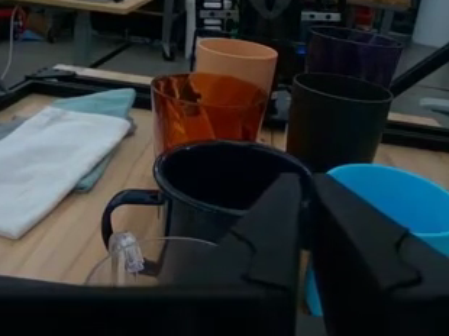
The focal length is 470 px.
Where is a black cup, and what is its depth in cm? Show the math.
Pixel: (339, 112)
Edge pixels: (290, 119), (382, 129)
Size in the image = sqrt((382 - 290)^2 + (129 - 119)^2) = 93 px
Physical size ≈ 6.8 cm
Distance = focal length * physical size / size in the image = 470 * 6.8 / 93 = 34.4 cm
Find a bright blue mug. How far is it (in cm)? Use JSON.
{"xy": [409, 199], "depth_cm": 29.7}
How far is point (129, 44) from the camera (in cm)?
476.6
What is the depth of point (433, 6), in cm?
546.3
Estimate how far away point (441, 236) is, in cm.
23.7
